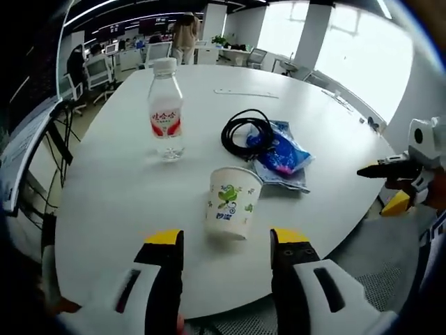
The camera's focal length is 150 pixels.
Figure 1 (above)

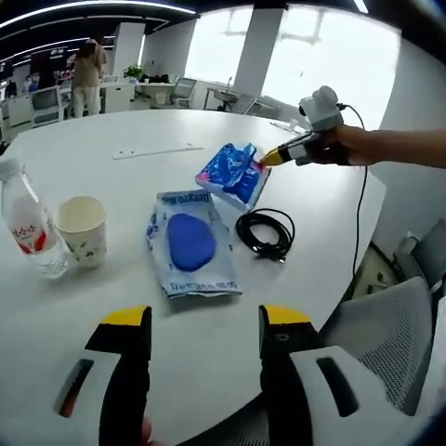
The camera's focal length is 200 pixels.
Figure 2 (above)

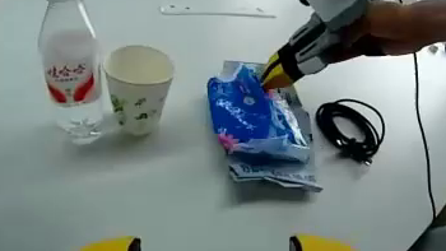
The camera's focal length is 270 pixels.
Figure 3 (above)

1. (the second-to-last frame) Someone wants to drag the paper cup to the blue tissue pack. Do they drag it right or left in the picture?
Right
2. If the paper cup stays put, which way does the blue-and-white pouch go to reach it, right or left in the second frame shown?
Left
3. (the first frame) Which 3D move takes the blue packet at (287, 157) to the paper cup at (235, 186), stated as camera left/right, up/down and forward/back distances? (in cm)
Left: 10.8 cm, down: 4.2 cm, back: 10.1 cm
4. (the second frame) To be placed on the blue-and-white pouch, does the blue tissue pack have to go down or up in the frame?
Down
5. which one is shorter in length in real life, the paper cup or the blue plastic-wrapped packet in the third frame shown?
The paper cup
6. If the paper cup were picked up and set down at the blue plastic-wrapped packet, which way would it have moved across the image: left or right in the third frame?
Right
